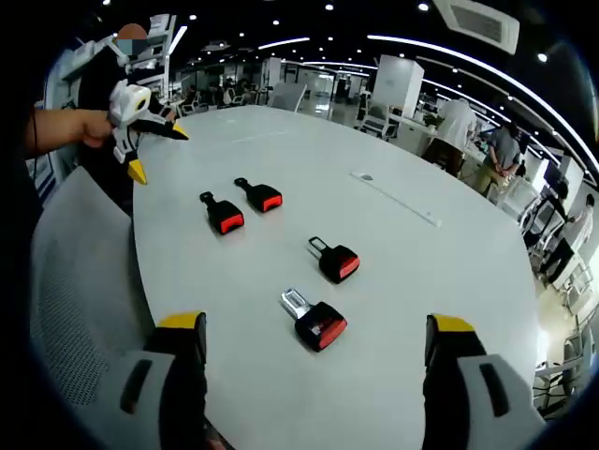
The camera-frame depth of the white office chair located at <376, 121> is 284.4 cm.
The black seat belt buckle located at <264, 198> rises 3.1 cm from the work surface.
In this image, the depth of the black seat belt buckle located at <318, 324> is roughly 20.4 cm.
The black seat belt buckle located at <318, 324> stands 2.9 cm high.
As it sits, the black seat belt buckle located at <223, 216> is 3.1 cm tall.
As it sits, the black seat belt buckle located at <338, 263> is 3.1 cm tall.
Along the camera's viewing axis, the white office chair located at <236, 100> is 445.0 cm out.
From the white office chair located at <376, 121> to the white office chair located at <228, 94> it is 409.7 cm.
